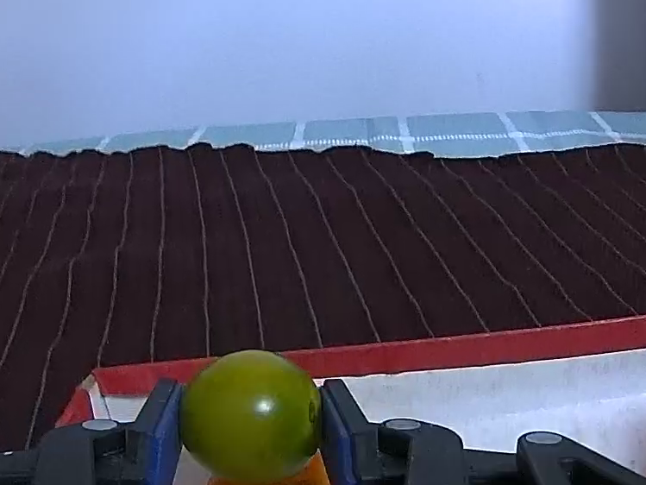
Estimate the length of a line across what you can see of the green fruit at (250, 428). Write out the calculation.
Real size: about 2.9 cm
Endpoints: (250, 349), (250, 482)
Apparent size = 482 - 349 = 133 px
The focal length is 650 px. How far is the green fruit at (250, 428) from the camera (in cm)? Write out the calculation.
Distance = focal length * real size / apparent size = 650 * 2.9 / 133 = 14.2 cm
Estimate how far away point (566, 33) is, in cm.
69.2
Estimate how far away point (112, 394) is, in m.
0.216
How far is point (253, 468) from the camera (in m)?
0.131
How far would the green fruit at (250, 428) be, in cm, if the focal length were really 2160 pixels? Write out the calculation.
Distance = focal length * real size / apparent size = 2160 * 2.9 / 133 = 47.1 cm
